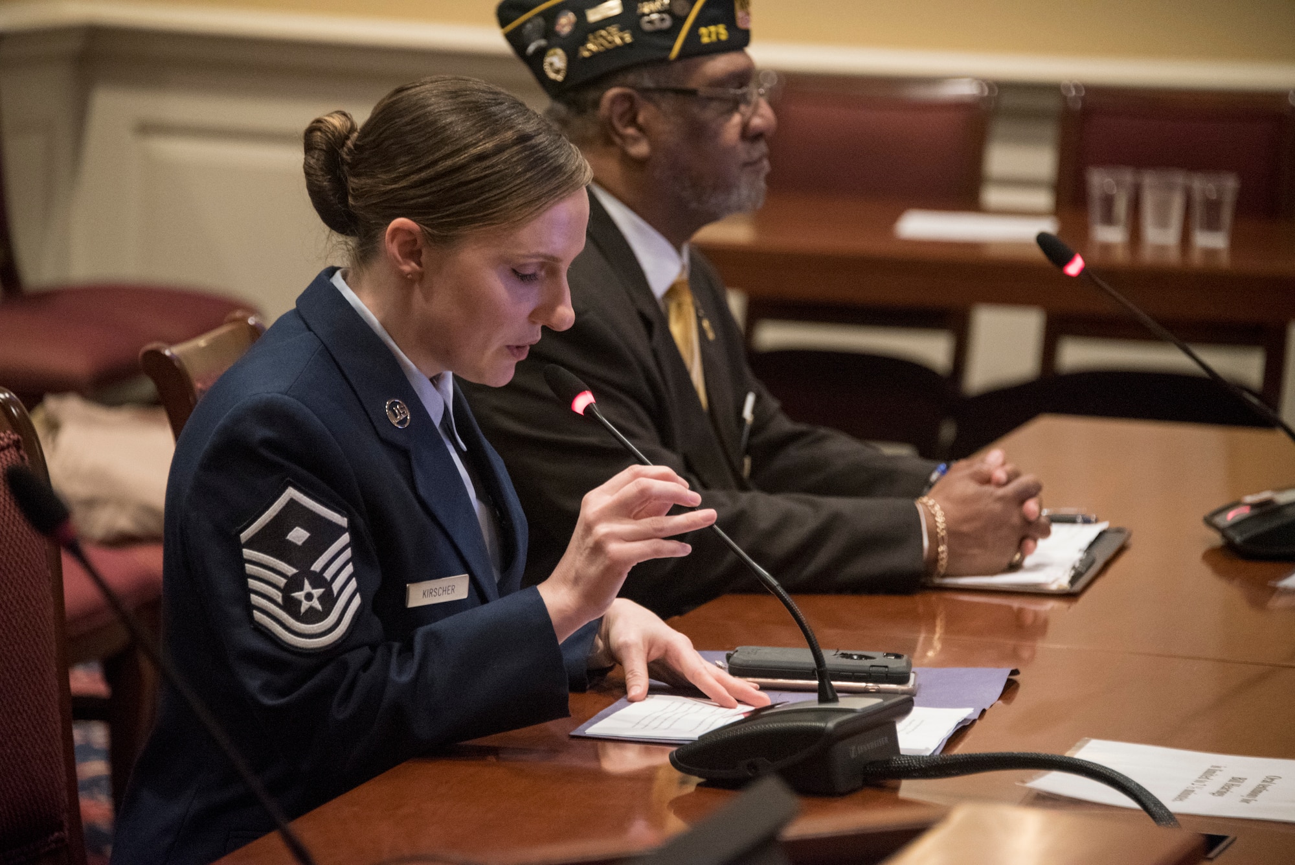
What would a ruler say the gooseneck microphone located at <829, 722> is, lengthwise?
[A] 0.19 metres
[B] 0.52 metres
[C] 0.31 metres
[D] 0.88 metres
B

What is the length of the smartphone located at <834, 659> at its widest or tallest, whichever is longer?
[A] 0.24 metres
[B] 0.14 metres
B

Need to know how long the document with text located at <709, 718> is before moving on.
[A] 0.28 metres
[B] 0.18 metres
A

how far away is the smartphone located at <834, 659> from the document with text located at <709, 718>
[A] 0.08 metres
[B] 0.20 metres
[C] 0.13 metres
C

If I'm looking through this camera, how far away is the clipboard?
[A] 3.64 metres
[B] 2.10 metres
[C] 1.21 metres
B

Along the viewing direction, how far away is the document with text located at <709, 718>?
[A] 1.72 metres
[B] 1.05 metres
A

